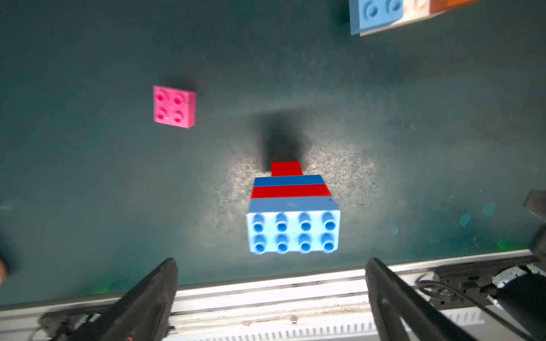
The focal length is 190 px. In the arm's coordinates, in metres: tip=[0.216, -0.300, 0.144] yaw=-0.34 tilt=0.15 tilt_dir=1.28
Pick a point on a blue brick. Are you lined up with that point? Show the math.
Blue brick: pixel (289, 224)
Where the gripper would land: (271, 226)
Offset right in the picture ≈ 0.012 m
Offset up in the picture ≈ 0.002 m
Picture right, in the arm's axes = (cos(yaw), sin(yaw)) = (cos(-0.34), sin(-0.34)) = (0.943, -0.333)
Picture up, in the arm's axes = (-sin(yaw), cos(yaw)) = (0.333, 0.943)
Move = offset right × picture right + offset up × picture up = 0.012 × (0.943, -0.333) + 0.002 × (0.333, 0.943) = (0.012, -0.002) m
Target = tip + move = (0.216, -0.300) + (0.012, -0.002) = (0.228, -0.302) m
Distance to move = √(0.012² + (-0.002)²) = 0.012 m
Lined up (within 0.02 m)? 0.012 < 0.02, so yes
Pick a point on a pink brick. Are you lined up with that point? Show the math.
Pink brick: pixel (173, 101)
Where the gripper would land: (271, 226)
Offset right in the picture ≈ -0.094 m
Offset up in the picture ≈ 0.076 m
Picture right, in the arm's axes = (cos(yaw), sin(yaw)) = (cos(-0.34), sin(-0.34)) = (0.943, -0.333)
Picture up, in the arm's axes = (-sin(yaw), cos(yaw)) = (0.333, 0.943)
Move = offset right × picture right + offset up × picture up = -0.094 × (0.943, -0.333) + 0.076 × (0.333, 0.943) = (-0.063, 0.103) m
Target = tip + move = (0.216, -0.300) + (-0.063, 0.103) = (0.153, -0.197) m
Distance to move = √((-0.063)² + 0.103²) = 0.121 m
Lined up (within 0.02 m)? 0.121 ≥ 0.02, so no
